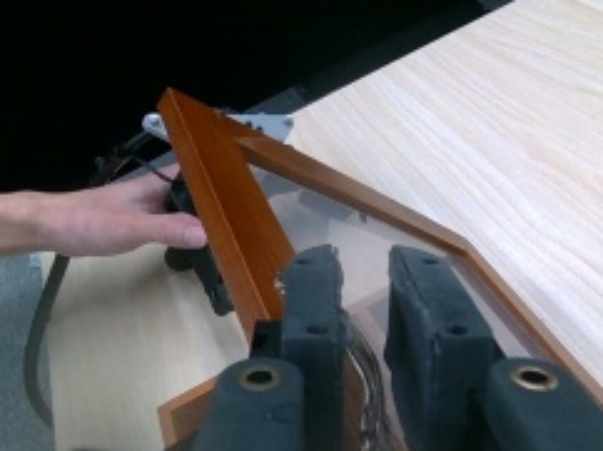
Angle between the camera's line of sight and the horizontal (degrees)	44
